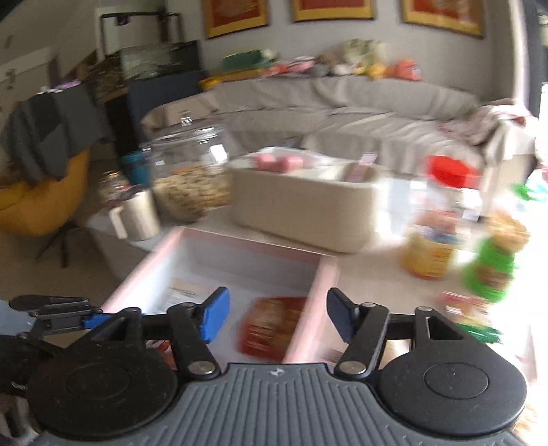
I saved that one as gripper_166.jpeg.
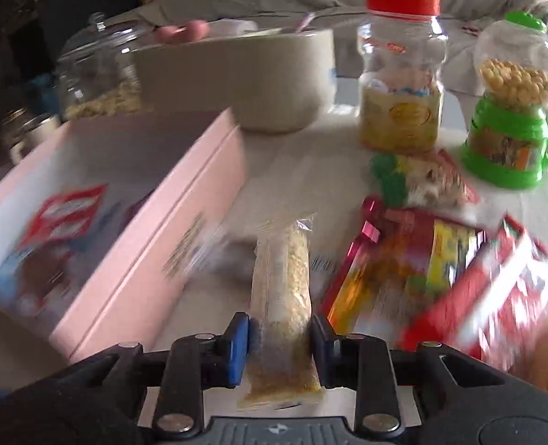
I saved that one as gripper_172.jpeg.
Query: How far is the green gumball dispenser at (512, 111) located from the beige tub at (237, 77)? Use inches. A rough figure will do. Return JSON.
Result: {"answer_in": 10}
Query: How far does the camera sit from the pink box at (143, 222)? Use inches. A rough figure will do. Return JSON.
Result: {"answer_in": 7}
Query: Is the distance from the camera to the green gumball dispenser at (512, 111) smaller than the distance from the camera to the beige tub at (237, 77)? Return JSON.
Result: {"answer": true}
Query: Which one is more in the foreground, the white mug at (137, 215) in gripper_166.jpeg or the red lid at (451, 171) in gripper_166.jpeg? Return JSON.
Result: {"answer": "red lid"}
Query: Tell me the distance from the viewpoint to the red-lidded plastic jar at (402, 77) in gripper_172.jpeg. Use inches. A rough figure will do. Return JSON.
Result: {"answer_in": 10}
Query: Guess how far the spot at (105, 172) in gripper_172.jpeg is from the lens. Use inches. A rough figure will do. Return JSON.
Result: {"answer_in": 13}
